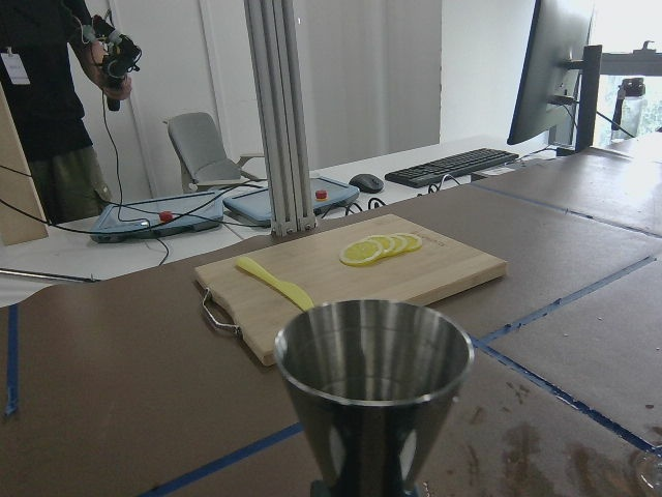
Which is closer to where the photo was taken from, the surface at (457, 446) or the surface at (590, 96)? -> the surface at (457, 446)
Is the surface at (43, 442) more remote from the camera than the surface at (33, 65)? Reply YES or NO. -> NO
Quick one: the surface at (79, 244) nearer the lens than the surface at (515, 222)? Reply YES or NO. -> NO
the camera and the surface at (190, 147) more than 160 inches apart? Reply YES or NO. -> NO
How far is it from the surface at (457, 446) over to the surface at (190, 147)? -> roughly 78.9 inches
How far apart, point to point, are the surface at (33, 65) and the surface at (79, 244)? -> roughly 26.6 inches
